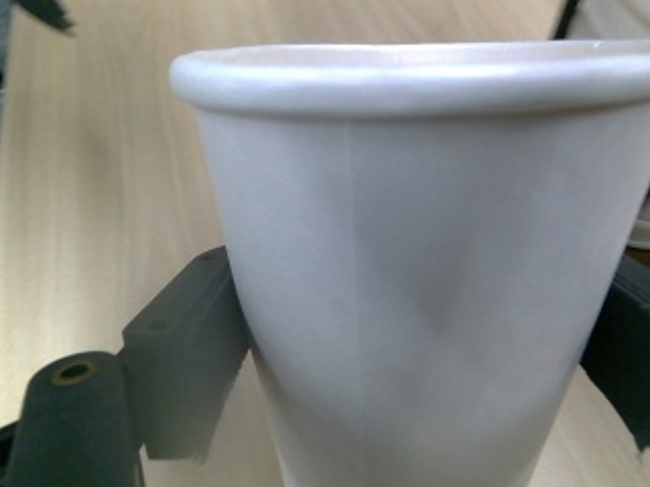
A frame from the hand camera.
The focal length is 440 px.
In this picture, how far from the camera is the spot at pixel <490, 451>? Reply in plain English.
2.8 in.
Any idea how far the spot at pixel <61, 199> is from the spot at pixel <191, 23>? Reply in plain English.
5.3 in or so.
What's the z-distance of the spot at pixel <61, 199> from the camera? Reply in plain English.
It's about 8.5 in away.
Distance from the spot at pixel <232, 260> to the spot at pixel <366, 143>? Reply in plain English.
Roughly 1.4 in in a straight line.
So how far is the spot at pixel <139, 147> from the spot at pixel <490, 451>? Reply in plain English.
The distance is about 8.4 in.
